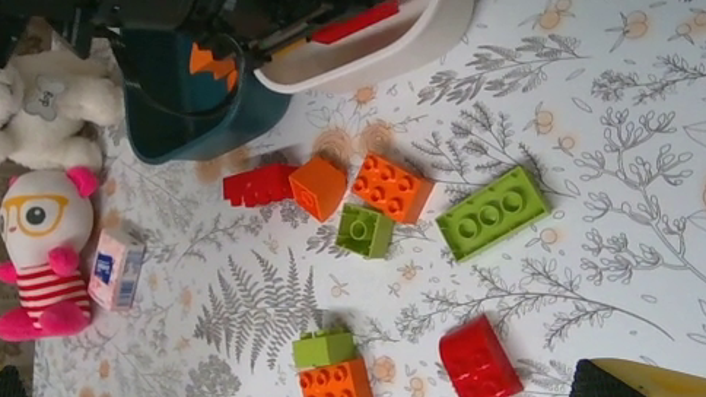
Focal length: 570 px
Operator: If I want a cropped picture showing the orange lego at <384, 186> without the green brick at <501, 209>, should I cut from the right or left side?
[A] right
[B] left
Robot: A
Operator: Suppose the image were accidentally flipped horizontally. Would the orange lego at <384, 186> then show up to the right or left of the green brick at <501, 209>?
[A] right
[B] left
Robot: A
